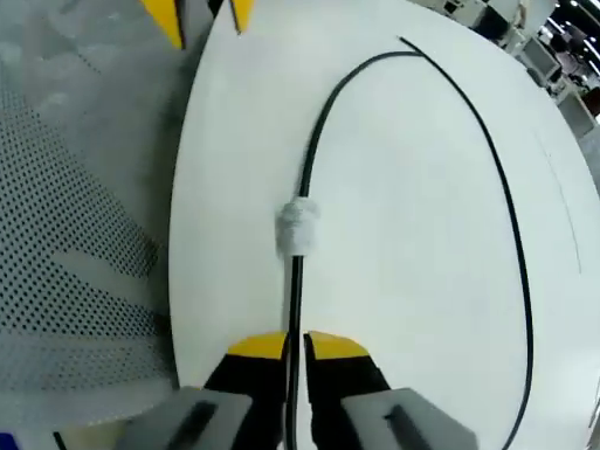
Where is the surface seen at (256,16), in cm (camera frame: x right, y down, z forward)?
(-5.6, -26.4, 22.7)

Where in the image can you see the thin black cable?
(294,293)

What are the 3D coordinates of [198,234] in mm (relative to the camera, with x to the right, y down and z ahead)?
(-62, 6, 142)

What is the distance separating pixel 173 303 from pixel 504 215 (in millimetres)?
296

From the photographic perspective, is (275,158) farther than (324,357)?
Yes

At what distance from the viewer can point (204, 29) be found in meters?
0.218

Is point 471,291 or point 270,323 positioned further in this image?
point 471,291

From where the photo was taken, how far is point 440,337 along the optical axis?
0.142m

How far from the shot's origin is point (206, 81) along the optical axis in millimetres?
180

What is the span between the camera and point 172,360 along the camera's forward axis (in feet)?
0.390

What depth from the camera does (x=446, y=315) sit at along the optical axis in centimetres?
14.8

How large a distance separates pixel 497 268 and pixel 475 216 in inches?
2.09

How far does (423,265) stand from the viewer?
158 mm

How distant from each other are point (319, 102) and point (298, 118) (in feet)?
0.093

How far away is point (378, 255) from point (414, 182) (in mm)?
70

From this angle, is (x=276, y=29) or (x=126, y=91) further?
(x=276, y=29)

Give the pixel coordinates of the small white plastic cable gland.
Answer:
[300,226]

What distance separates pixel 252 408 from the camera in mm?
52

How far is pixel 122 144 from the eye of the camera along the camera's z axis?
0.154 meters
